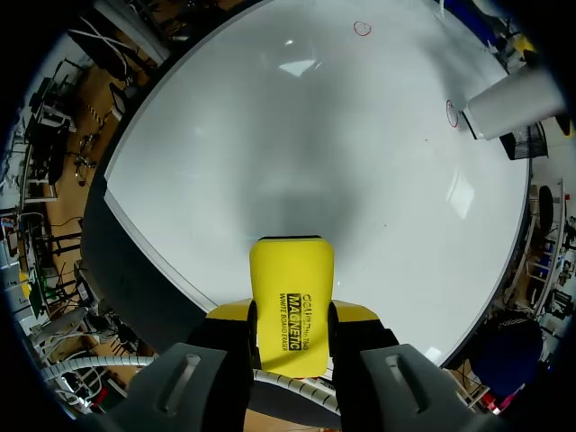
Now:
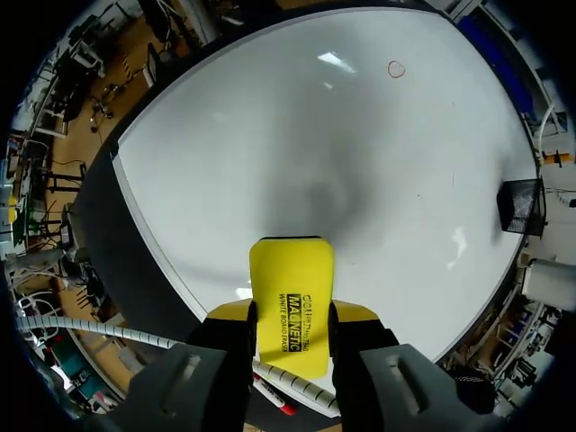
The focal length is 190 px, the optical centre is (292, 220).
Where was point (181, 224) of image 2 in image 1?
[190, 236]
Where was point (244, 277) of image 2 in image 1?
hidden
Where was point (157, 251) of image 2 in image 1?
[173, 273]
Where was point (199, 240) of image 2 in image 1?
[214, 248]
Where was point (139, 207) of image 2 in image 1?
[141, 233]
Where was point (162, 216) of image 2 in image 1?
[168, 234]
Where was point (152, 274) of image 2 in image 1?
[174, 300]
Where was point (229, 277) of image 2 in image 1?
hidden
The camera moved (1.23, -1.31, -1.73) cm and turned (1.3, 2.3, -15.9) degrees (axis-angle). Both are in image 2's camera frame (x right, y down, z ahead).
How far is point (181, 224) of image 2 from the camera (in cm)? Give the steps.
In image 1: (190, 236)
Lens distortion: too large to triangulate
Depth by eye ≈ 17.3 cm
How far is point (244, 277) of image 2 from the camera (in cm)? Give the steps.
In image 1: hidden, so can't triangulate
Depth by eye ≈ 17.7 cm
